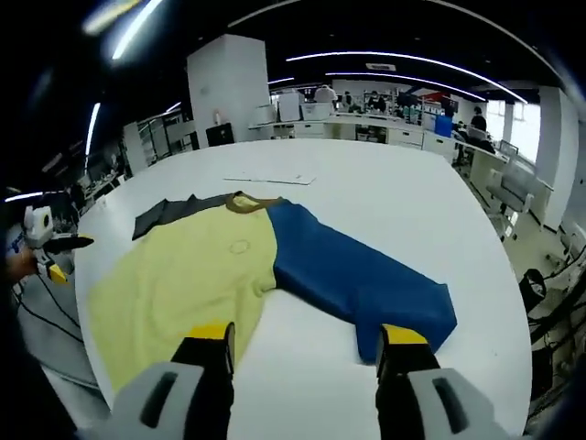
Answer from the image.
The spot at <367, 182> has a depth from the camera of 409mm.
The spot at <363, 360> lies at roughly 140mm from the camera.
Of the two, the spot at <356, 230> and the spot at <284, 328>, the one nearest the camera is the spot at <284, 328>.
